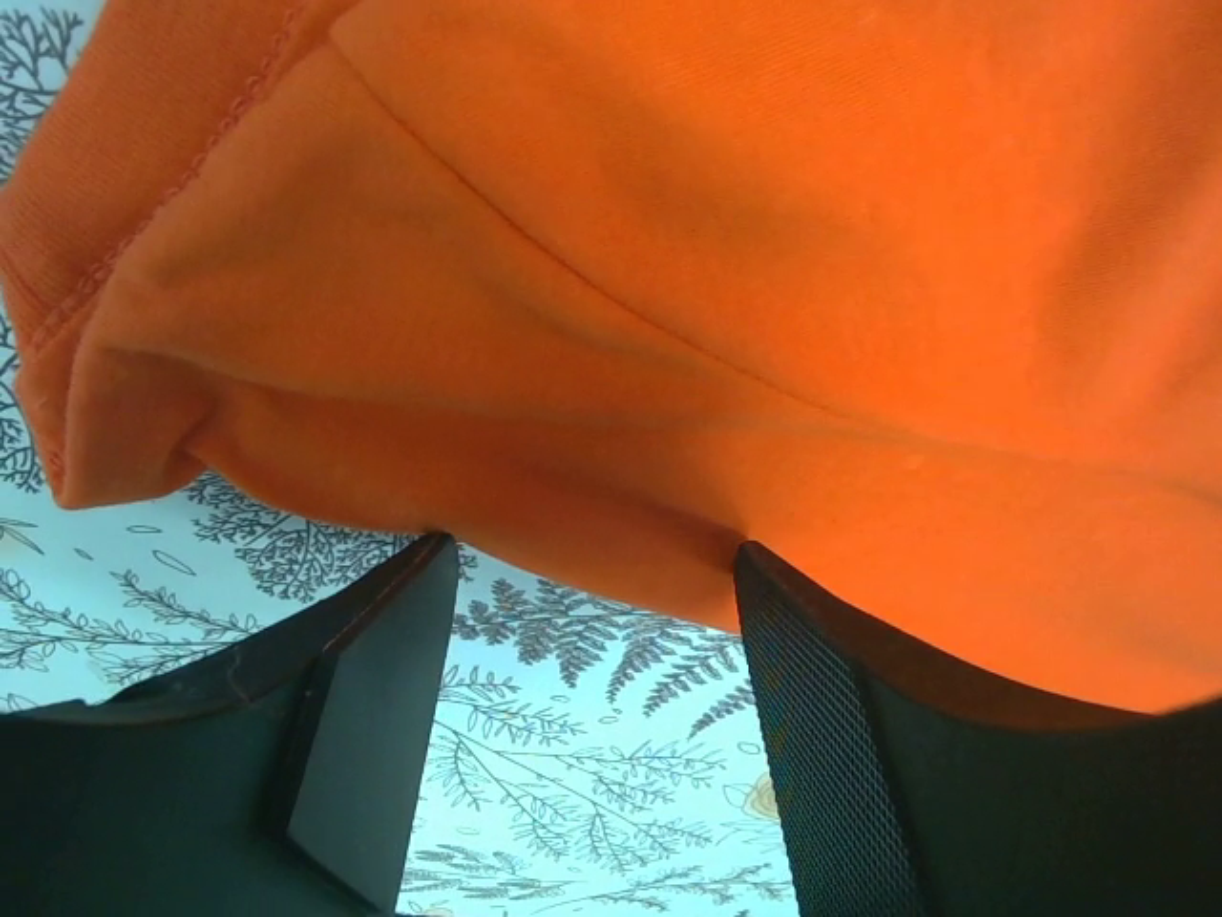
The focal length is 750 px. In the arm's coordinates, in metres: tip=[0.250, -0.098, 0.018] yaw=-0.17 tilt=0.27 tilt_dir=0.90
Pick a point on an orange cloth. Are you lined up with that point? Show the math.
Orange cloth: pixel (604, 291)
Spot straight below the gripper: (589, 555)
Error right in the picture ~ 0.001 m
Error up in the picture ~ 0.061 m
Picture right, in the arm's axes = (cos(yaw), sin(yaw)) = (cos(-0.17), sin(-0.17)) = (0.986, -0.169)
Picture up, in the arm's axes = (-sin(yaw), cos(yaw)) = (0.169, 0.986)
Move = error right * picture right + error up * picture up = 0.001 * (0.986, -0.169) + 0.061 * (0.169, 0.986) = (0.011, 0.060) m
New position = tip + move = (0.250, -0.098) + (0.011, 0.060) = (0.261, -0.038) m
Length of the move = sqrt(0.011**2 + 0.060**2) = 0.061 m
Lined up (within 0.02 m)? 0.061 >= 0.02, so no
